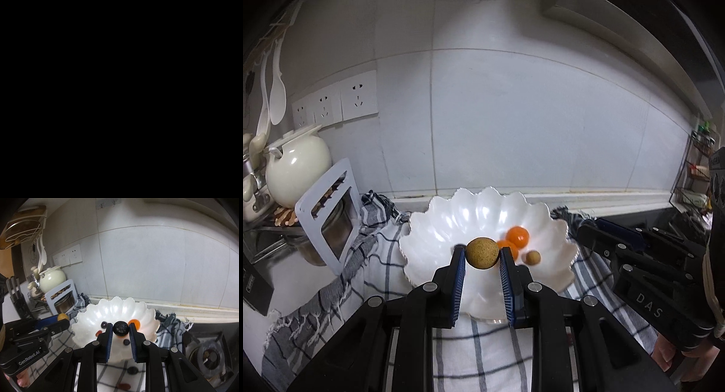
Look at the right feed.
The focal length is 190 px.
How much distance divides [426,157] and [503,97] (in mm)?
198

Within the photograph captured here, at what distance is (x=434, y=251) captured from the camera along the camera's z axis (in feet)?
1.026

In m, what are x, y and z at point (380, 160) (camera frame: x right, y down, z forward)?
(-0.219, -0.096, 0.349)

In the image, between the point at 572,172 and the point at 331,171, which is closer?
the point at 331,171

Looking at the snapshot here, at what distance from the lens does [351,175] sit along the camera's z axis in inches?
12.49

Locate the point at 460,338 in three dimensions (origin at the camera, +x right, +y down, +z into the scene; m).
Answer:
(-0.030, 0.186, 0.207)

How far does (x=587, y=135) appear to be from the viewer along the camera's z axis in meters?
0.372

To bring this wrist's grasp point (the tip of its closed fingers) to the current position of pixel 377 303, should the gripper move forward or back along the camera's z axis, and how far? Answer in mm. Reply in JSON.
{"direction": "back", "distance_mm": 67}

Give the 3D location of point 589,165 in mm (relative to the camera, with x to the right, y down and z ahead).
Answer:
(282, -103, 422)

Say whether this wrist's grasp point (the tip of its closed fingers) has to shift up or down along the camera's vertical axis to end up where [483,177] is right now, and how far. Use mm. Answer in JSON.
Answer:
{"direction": "up", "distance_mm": 97}

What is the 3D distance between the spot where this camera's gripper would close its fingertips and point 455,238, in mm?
231

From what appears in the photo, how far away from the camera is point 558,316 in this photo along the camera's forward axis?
59 mm

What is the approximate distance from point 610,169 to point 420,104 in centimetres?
51.4

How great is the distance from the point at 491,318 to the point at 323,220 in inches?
11.35

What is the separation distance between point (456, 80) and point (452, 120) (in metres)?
0.079

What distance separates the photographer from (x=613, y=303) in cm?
22.1

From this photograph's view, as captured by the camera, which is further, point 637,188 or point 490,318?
point 637,188

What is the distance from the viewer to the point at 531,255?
0.307 m

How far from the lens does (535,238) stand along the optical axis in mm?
354

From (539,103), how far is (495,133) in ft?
0.375

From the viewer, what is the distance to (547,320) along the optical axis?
5.8cm

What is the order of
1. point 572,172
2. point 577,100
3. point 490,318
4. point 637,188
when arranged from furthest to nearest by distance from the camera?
point 637,188
point 572,172
point 577,100
point 490,318

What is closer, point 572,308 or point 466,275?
point 572,308

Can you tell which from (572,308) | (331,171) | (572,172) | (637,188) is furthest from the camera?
(637,188)

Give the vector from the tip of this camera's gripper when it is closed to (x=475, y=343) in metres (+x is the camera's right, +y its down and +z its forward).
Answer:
(-0.008, 0.156, 0.072)

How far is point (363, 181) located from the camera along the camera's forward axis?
1.210ft

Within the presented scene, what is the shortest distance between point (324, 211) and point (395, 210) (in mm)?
169
